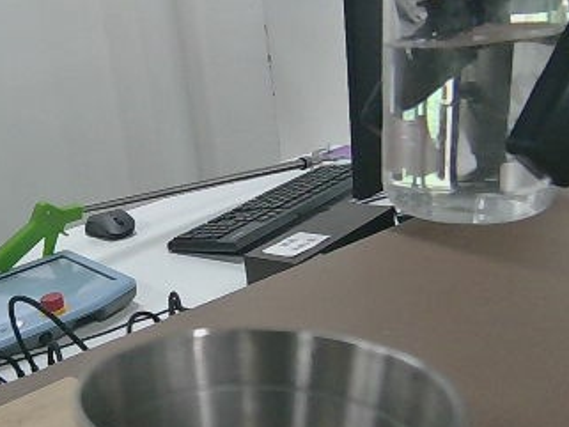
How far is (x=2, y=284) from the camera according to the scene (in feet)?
3.716

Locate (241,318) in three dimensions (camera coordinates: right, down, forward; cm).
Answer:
(-3.9, 9.5, 75.2)

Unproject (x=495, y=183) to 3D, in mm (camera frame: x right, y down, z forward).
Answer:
(50, -7, 207)

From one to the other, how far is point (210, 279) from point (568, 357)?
23.13 inches

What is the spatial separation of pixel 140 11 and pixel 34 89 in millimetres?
444

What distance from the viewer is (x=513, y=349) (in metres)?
0.648

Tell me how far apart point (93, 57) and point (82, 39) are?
7.3 cm

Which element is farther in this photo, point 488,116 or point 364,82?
point 364,82

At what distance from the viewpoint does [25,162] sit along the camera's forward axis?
2716 millimetres

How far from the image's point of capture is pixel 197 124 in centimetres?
270.3

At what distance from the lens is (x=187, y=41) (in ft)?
8.652

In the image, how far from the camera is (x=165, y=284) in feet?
3.727

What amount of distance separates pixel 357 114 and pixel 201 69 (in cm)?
175.1

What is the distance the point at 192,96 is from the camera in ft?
8.835

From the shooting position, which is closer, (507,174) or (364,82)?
(507,174)

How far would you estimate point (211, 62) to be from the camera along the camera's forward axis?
257.9 cm

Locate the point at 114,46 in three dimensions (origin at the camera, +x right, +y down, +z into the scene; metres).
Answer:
(-0.597, -0.588, 2.856)

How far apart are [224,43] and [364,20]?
1673 millimetres

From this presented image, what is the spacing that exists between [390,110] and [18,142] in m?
2.644

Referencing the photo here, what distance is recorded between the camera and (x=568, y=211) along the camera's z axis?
0.946 metres
